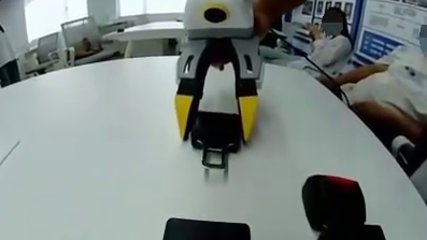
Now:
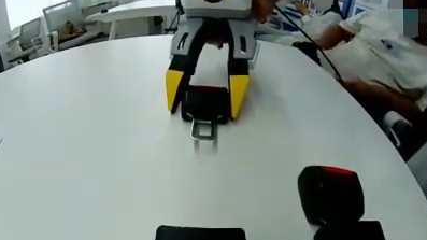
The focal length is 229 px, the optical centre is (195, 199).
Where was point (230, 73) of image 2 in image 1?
[239, 95]
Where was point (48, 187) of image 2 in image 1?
[61, 188]
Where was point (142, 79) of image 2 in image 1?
[155, 95]
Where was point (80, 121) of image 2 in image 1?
[94, 130]
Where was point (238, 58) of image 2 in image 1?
[245, 78]
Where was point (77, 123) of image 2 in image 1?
[92, 132]
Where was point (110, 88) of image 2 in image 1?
[124, 103]
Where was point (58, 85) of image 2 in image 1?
[74, 98]
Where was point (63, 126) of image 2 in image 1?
[79, 134]
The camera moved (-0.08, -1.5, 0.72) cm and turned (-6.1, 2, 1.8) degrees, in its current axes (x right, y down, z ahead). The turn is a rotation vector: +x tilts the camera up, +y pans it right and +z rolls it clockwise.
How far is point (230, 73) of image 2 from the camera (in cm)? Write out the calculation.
Same point in image 1: (239, 95)
Lens distortion: too large to triangulate
Depth: about 21.6 cm
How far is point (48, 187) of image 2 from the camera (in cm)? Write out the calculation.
Same point in image 1: (61, 188)
Lens distortion: too large to triangulate
Depth: about 17.2 cm
